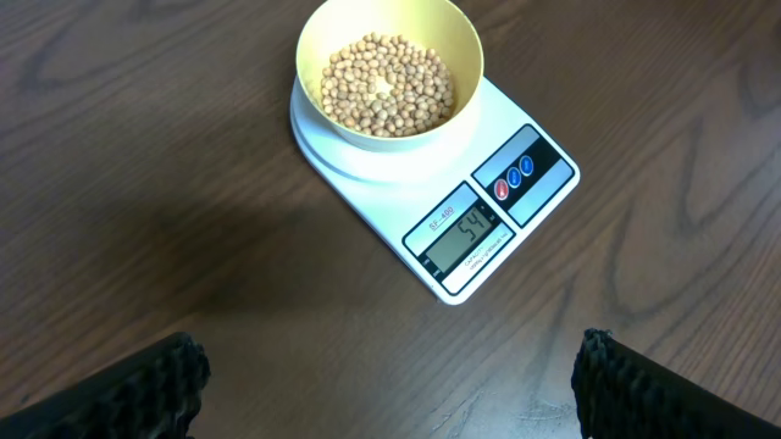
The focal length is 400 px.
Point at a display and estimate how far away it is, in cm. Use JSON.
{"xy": [467, 231], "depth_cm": 28.7}
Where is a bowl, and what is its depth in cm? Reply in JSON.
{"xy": [427, 20], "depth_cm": 28.2}
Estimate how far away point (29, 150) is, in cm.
30.9
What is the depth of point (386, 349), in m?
0.28
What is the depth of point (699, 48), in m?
0.37
